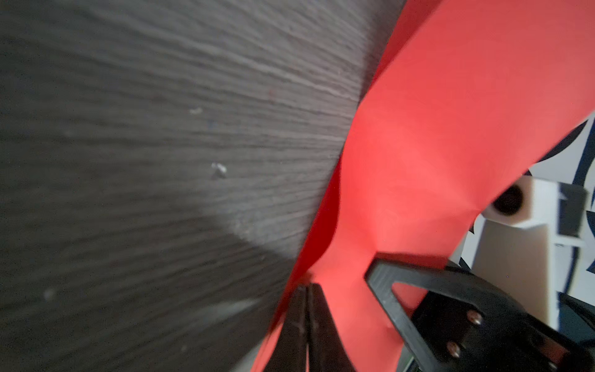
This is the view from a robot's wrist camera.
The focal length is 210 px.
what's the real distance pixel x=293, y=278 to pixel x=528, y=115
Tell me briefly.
Looks like 105 millimeters.
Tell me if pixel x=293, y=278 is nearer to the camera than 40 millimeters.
No
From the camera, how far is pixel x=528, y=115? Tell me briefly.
About 76 millimeters from the camera.
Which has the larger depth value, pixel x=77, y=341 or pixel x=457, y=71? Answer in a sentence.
It would be pixel x=457, y=71.
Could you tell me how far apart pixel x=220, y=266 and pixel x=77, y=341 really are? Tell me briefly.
Estimated: 29 millimeters.
